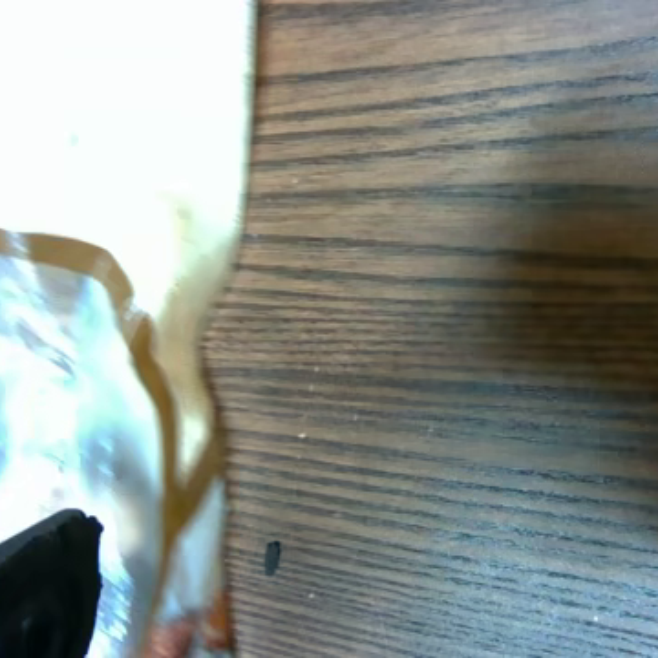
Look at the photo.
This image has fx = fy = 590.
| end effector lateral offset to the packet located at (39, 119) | left: 3.1 inches |
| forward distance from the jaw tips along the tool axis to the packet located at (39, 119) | 2.3 inches |
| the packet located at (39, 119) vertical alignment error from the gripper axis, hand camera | up: 2.3 inches |
